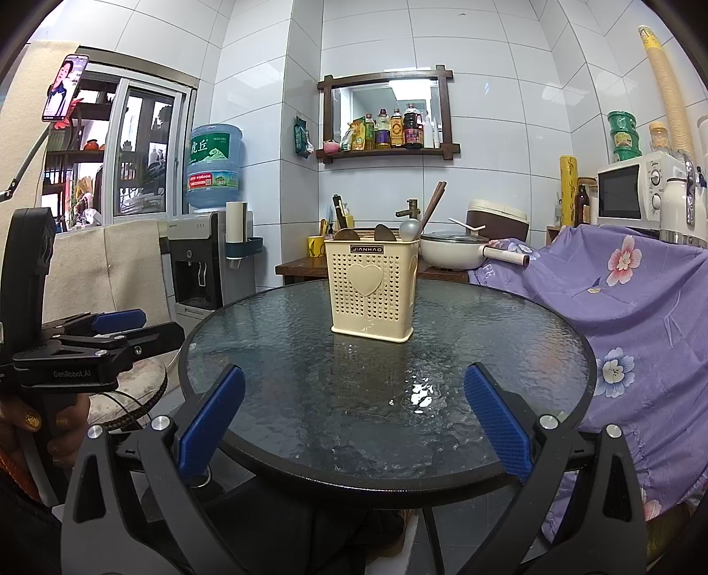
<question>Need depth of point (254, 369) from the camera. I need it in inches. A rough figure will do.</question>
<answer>Somewhere near 14 inches.</answer>
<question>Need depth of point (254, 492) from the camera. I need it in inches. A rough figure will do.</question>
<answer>Somewhere near 9 inches.</answer>
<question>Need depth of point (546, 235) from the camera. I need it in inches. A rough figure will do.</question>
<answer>Somewhere near 47 inches.</answer>
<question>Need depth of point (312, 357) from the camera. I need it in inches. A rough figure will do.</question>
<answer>Somewhere near 15 inches.</answer>
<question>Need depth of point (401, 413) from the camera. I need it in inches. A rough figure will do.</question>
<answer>Somewhere near 10 inches.</answer>
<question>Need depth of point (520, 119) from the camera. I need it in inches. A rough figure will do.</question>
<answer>Somewhere near 42 inches.</answer>
